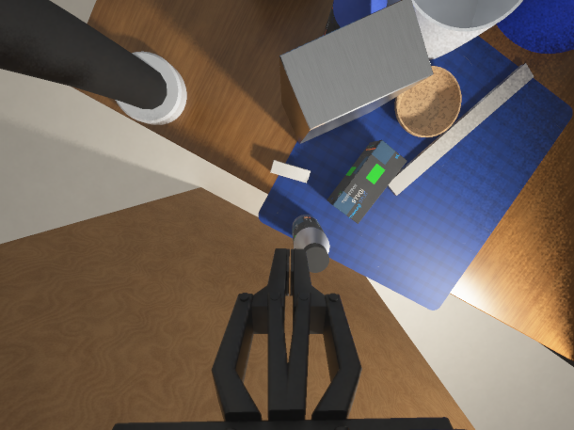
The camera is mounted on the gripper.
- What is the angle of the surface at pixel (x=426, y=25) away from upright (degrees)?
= 1
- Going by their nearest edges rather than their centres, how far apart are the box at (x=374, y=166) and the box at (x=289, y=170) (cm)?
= 4.5
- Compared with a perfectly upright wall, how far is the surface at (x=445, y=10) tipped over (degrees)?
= 90
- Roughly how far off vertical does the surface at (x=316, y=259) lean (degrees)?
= 90
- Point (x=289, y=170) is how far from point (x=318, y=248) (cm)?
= 13.6
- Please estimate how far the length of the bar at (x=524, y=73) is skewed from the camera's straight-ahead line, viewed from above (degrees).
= 50
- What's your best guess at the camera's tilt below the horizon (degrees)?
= 77
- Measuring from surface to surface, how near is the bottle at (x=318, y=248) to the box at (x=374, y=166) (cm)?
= 3.4
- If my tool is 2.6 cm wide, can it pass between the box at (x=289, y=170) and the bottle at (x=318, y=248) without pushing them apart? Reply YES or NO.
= YES
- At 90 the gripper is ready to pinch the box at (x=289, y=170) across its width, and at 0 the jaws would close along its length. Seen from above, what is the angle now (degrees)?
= 15
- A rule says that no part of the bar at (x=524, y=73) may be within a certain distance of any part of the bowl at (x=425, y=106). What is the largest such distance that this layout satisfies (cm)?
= 1.4
